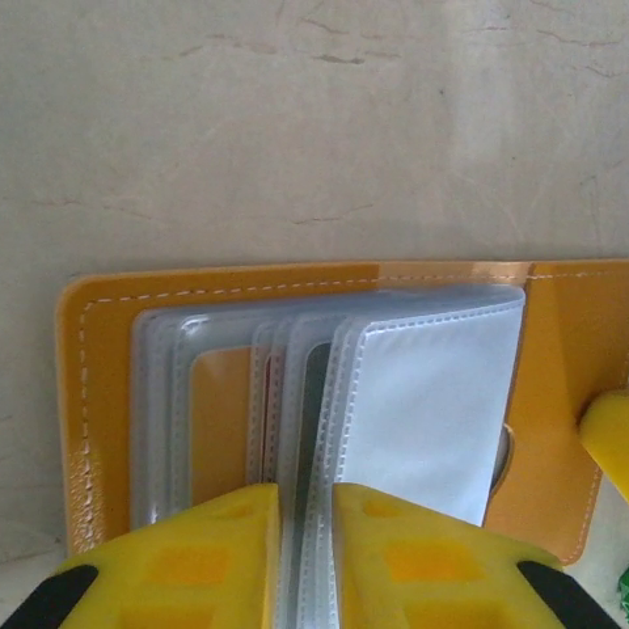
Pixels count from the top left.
how far away is the card holder near 413,393 from the camera in this shot
Answer in meters. Answer: 0.096 meters.
How far across, left or right, is the card holder near 413,393 from the jaws (meters)? Answer: Right 0.020 meters.
